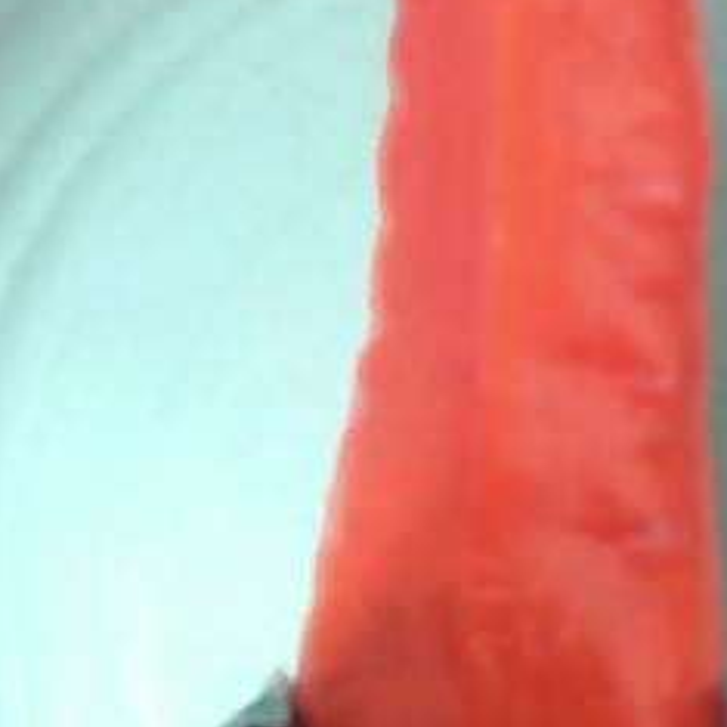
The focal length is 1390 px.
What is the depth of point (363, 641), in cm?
11.8
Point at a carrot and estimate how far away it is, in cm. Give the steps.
Pixel: (518, 629)
Edges: (353, 415), (706, 422)
Size in the image = sqrt((706 - 353)^2 + (422 - 415)^2) = 353 px
True size: about 3.1 cm
Depth = focal length * true size / size in the image = 1390 * 3.1 / 353 = 12.2 cm
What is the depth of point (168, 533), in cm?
16.0
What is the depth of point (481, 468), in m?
0.115
